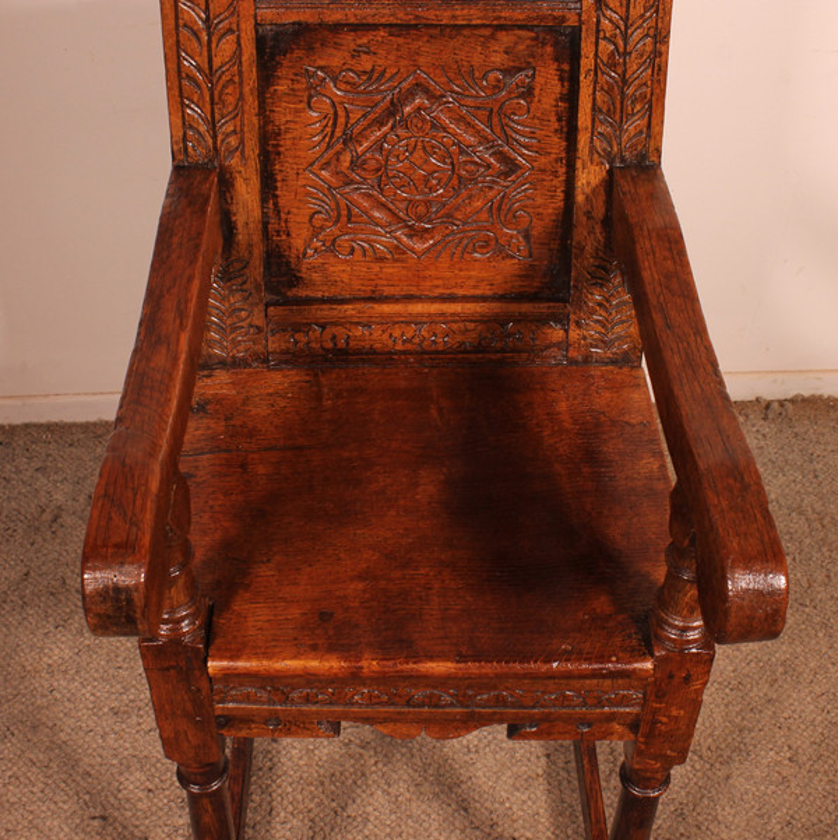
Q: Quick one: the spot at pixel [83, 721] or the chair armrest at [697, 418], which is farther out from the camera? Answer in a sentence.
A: Between the chair armrest at [697, 418] and the spot at pixel [83, 721], the greater distance from the camera belongs to the spot at pixel [83, 721].
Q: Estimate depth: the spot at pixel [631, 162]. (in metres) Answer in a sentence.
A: The camera's distance to the spot at pixel [631, 162] comes out to 1.96 metres.
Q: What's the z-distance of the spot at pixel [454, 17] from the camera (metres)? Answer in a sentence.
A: Relative to the camera, the spot at pixel [454, 17] sits at a depth of 1.90 metres.
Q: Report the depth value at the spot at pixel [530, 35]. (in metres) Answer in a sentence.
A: In this image, the depth of the spot at pixel [530, 35] is roughly 1.91 metres.
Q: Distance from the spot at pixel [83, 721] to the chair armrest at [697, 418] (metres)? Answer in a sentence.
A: Between the chair armrest at [697, 418] and the spot at pixel [83, 721], the distance is 1.10 metres.
